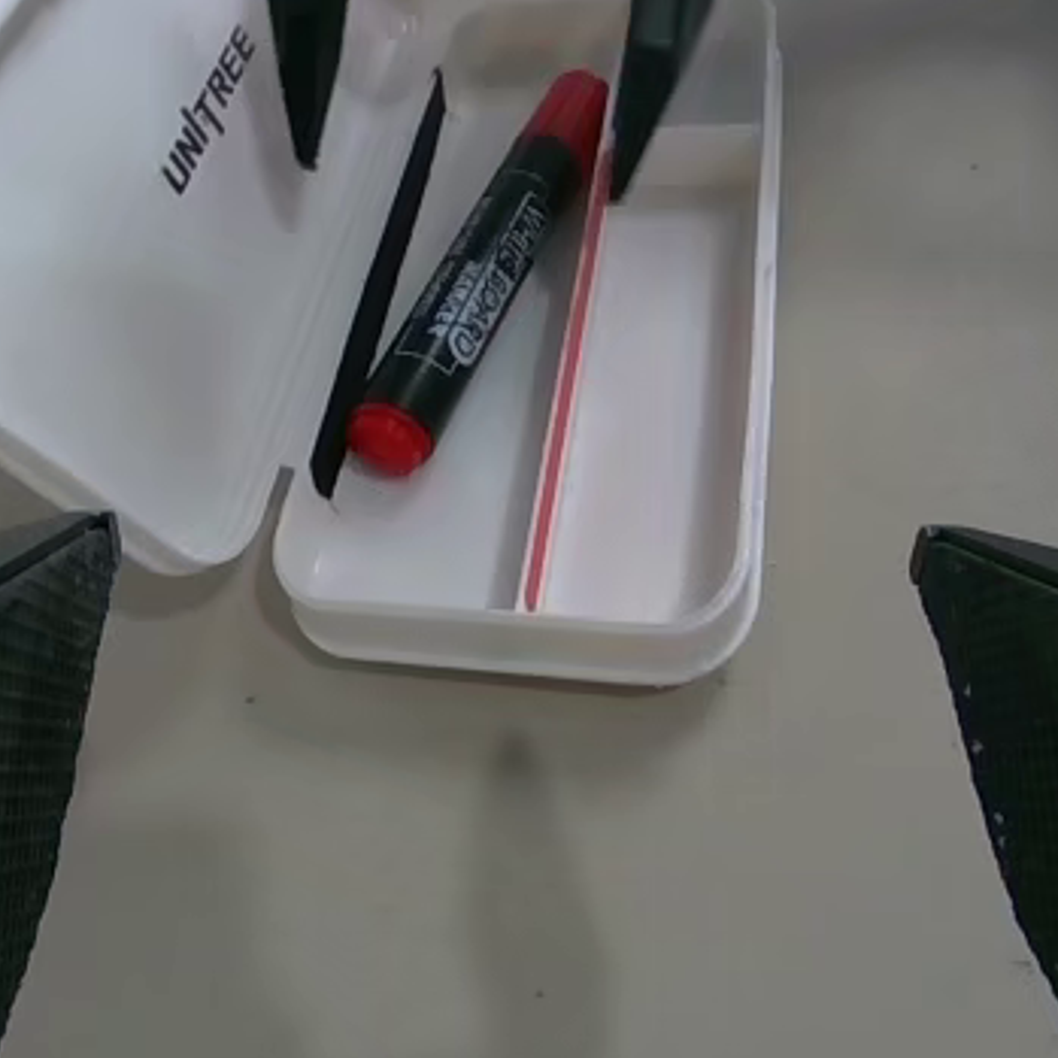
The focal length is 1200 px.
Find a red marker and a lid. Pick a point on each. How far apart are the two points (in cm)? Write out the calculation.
Red marker: pixel (419, 383), depth ≈ 23.7 cm
Lid: pixel (89, 256), depth ≈ 21.2 cm
Offset in the image plane ≈ 6.2 cm
Depth offset = 23.7 - 21.2 = 2.5 cm
Straight-line distance = √(offset in the image plane² + depth offset²) = √(6.2² + 2.5²) = 6.7 cm
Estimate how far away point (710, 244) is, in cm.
26.3
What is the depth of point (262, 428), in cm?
23.4
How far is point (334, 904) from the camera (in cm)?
19.4
